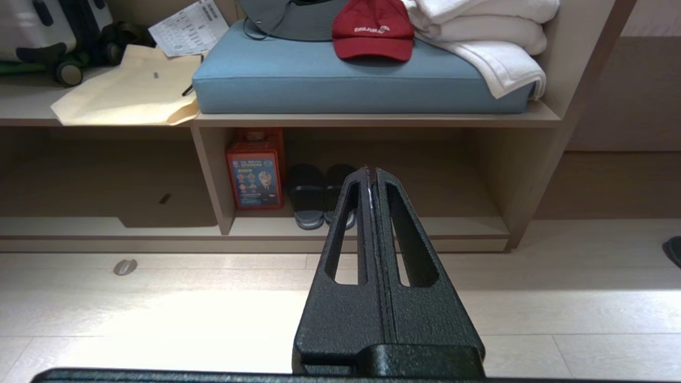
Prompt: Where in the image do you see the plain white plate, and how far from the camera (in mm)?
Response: no plain white plate visible

Prompt: For this image, determine the depth of pixel 176,346. Use mm.
Response: 786 mm

Prompt: Please verify whether the lens is less than 500 mm from pixel 498,208. Answer yes or no.
Response: no

